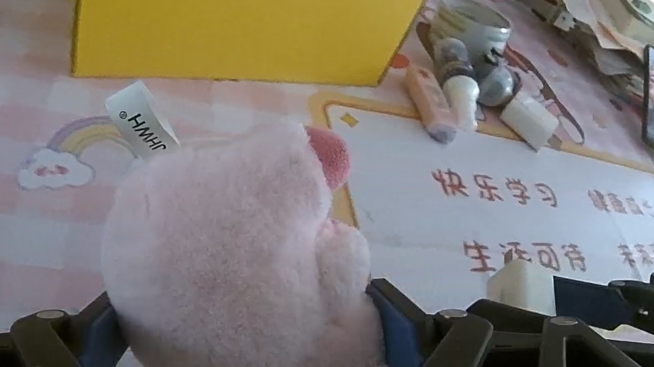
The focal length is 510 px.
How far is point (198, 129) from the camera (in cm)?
31.5
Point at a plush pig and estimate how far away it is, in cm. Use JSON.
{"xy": [232, 275], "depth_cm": 11.1}
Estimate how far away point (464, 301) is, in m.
0.284
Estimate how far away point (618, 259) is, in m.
0.362
